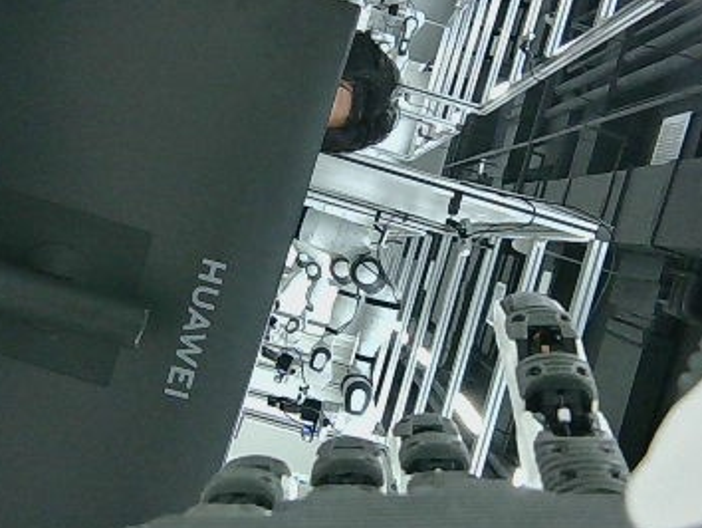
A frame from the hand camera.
3D distance between the spot at <151, 68> and the spot at <145, 84> ... 1.3 cm
measured depth of the spot at <145, 84> ... 68.6 cm
range the spot at <217, 401> to the spot at <12, 467> ... 16.2 cm
the spot at <151, 68> z distance from camera ... 68.6 cm
